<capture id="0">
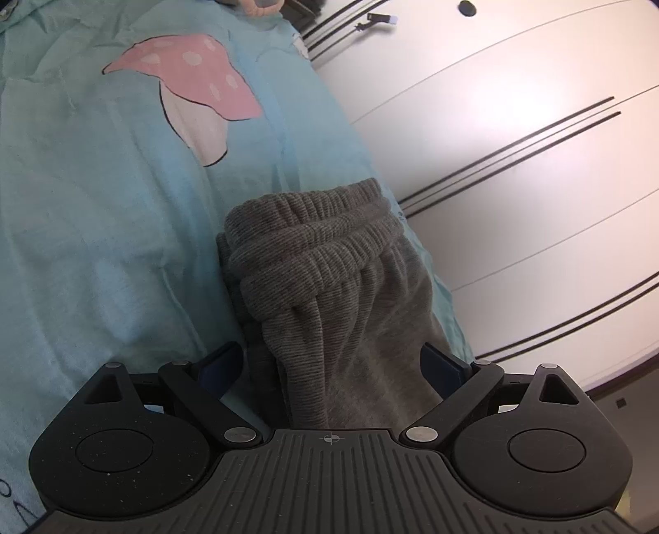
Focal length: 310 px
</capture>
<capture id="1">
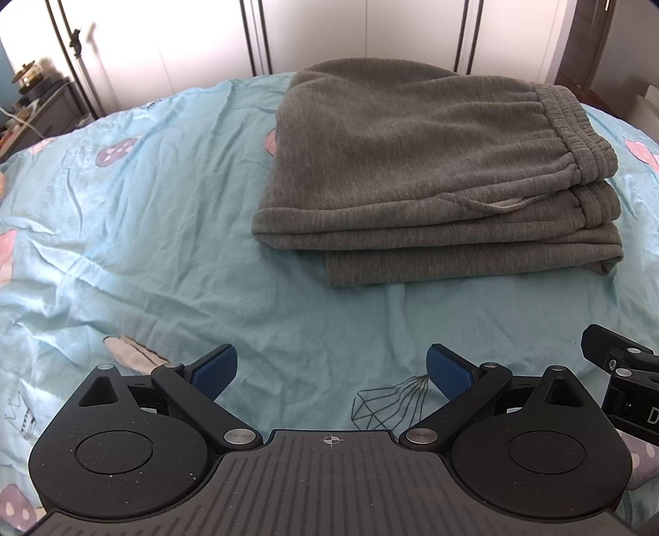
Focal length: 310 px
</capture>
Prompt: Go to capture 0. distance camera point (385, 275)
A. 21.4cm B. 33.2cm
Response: A

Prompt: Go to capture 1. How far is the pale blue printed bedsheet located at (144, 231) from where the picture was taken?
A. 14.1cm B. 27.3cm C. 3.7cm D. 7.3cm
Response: B

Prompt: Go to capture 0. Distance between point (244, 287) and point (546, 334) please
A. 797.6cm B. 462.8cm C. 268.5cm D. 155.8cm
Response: D

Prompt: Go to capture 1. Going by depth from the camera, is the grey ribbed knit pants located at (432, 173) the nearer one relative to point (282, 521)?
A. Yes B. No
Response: B

